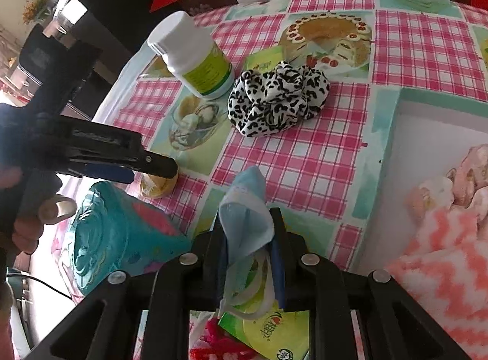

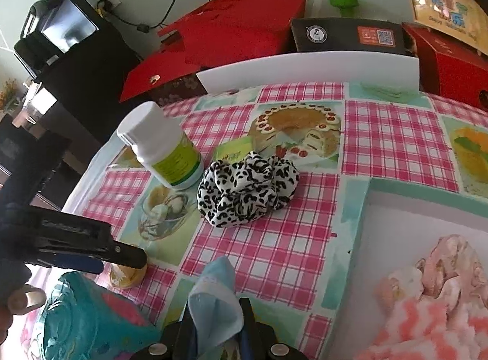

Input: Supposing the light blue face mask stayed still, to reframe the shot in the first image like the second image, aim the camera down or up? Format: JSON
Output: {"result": "up"}
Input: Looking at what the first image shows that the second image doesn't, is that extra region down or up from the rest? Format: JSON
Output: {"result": "down"}
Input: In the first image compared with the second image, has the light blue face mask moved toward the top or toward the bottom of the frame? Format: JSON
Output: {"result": "toward the top"}
